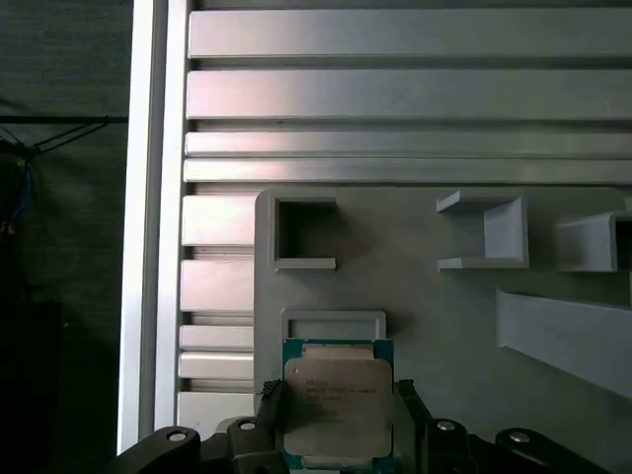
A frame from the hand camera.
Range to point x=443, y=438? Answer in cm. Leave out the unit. 10.5
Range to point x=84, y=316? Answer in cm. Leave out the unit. 109.0
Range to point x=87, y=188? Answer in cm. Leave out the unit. 112.5
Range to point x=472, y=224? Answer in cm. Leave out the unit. 22.9
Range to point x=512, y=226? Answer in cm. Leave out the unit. 19.5
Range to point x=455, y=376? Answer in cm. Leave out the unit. 22.4
